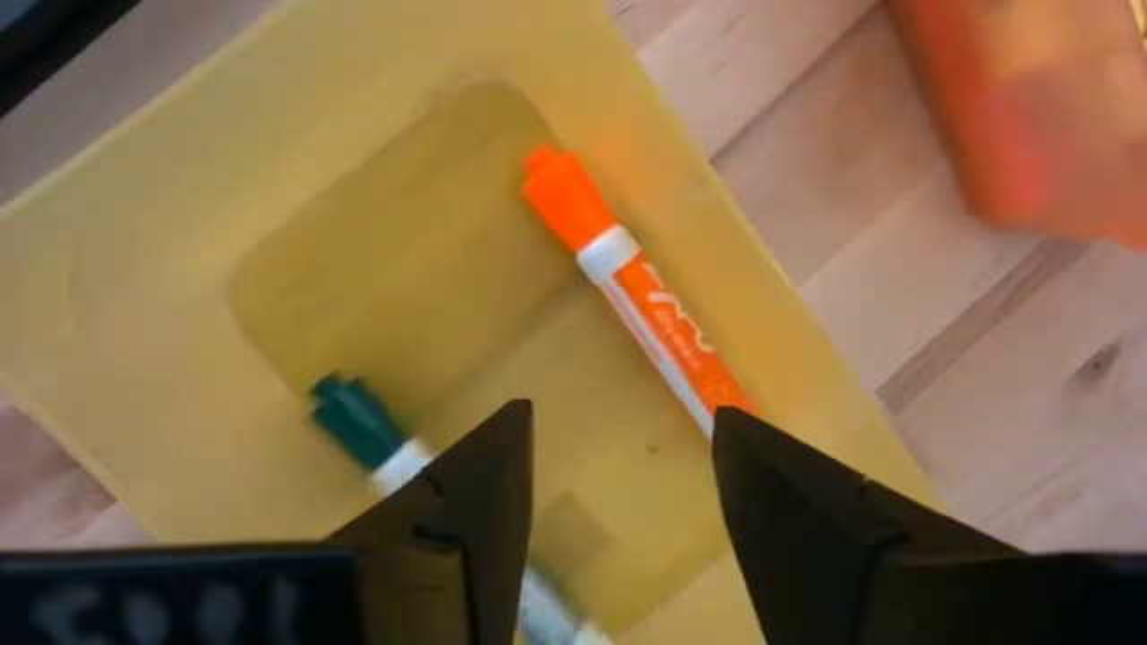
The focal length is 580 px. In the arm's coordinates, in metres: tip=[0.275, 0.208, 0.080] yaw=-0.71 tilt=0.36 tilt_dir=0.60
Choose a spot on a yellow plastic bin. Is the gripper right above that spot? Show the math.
Yellow plastic bin: at (162, 233)
Spot straight below the gripper: (589, 388)
Gap right in the picture ≈ -0.123 m
Gap up in the picture ≈ 0.046 m
Picture right, in the arm's axes = (cos(yaw), sin(yaw)) = (cos(-0.71), sin(-0.71)) = (0.758, -0.652)
Picture up, in the arm's axes = (-sin(yaw), cos(yaw)) = (0.652, 0.758)
Move = gap right × picture right + gap up × picture up = -0.123 × (0.758, -0.652) + 0.046 × (0.652, 0.758) = (-0.063, 0.115) m
Target = tip + move = (0.275, 0.208) + (-0.063, 0.115) = (0.212, 0.323) m
Distance to move = √((-0.063)² + 0.115²) = 0.131 m
Lined up (within 0.02 m)? 0.131 ≥ 0.02, so no
